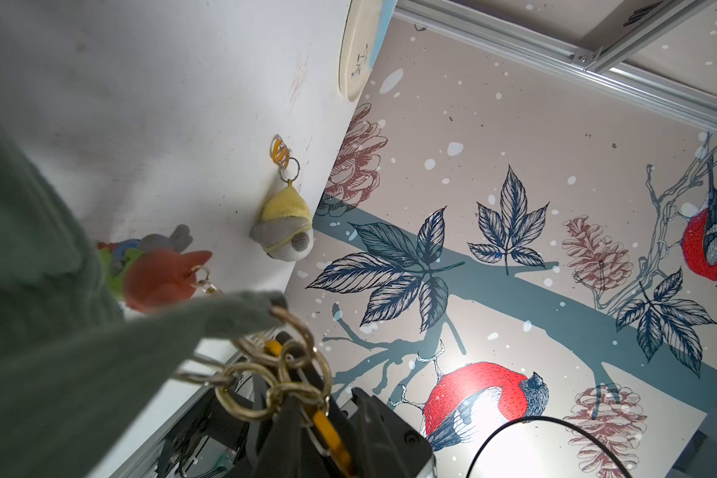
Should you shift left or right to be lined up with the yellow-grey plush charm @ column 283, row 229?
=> left
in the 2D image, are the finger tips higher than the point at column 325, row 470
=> yes
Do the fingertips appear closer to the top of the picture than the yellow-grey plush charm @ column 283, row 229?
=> no
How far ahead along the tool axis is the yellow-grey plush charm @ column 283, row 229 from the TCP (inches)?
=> 9.1 inches
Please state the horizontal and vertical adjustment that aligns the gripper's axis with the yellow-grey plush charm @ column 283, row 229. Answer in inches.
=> 2.1 inches to the left and 1.5 inches down
